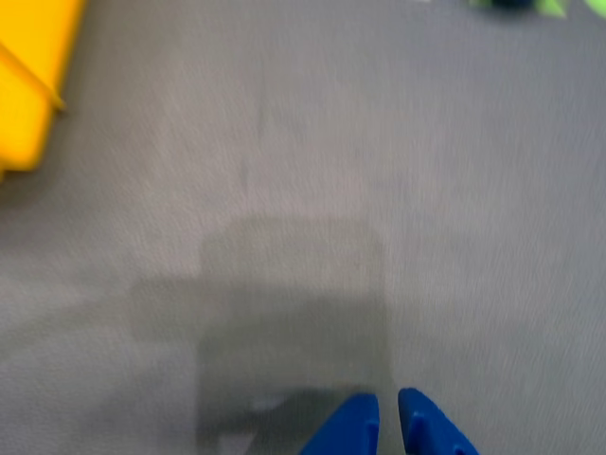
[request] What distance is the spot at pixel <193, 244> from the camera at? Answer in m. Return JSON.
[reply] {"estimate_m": 0.106}
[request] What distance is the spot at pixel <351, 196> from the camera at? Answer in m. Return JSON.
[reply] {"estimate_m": 0.113}
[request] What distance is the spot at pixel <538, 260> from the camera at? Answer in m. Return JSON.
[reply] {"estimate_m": 0.115}
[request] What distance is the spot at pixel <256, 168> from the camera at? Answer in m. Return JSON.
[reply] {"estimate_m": 0.112}
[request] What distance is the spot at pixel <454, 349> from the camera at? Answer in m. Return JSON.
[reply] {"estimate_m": 0.108}
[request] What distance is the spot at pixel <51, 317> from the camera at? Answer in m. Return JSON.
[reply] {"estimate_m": 0.099}
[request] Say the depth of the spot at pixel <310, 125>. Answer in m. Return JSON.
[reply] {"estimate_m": 0.116}
